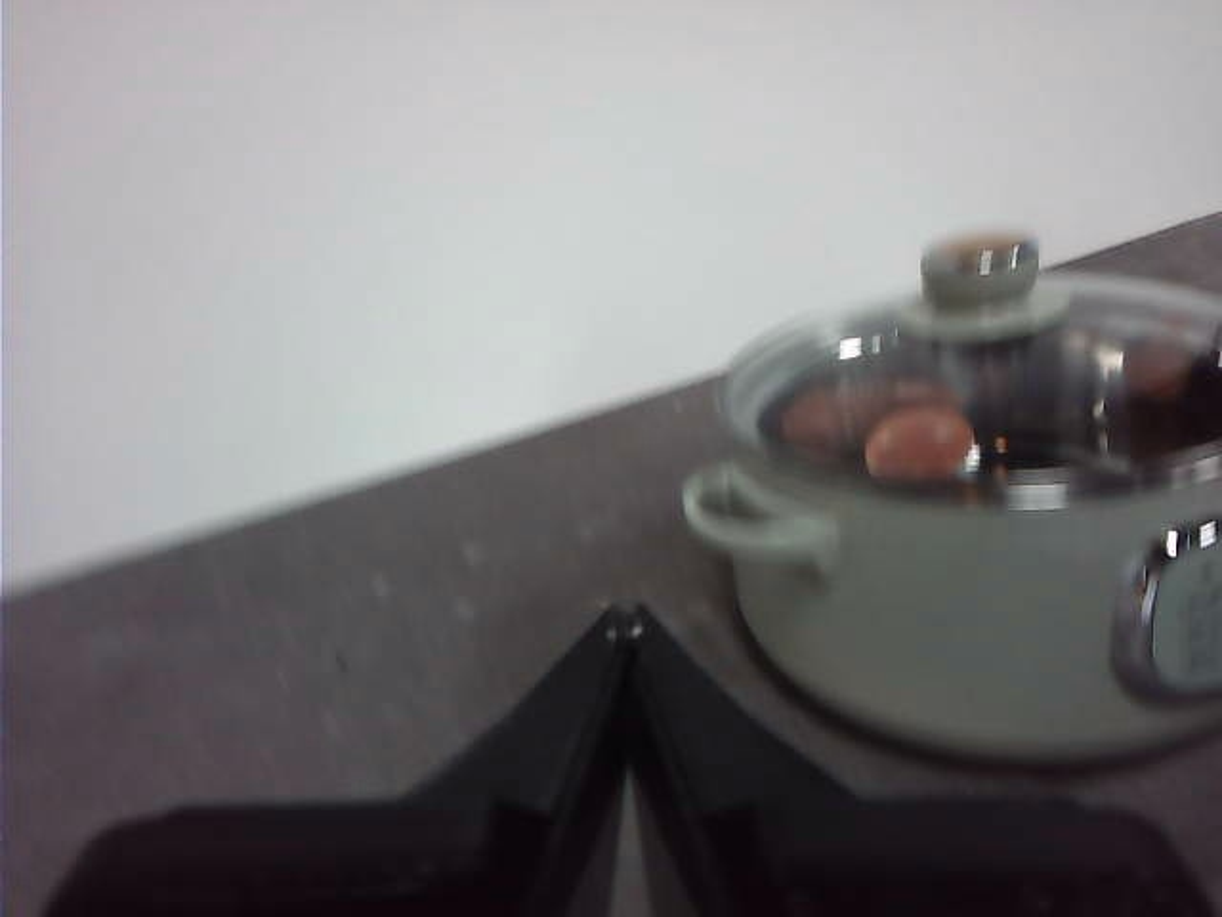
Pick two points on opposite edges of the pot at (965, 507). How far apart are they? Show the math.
Actual size ≈ 20.7 cm
Edges: (952, 243), (952, 749)
Apparent size = 749 − 243 = 506 px
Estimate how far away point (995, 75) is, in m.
0.843
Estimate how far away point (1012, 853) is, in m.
0.053
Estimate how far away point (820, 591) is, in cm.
34.6
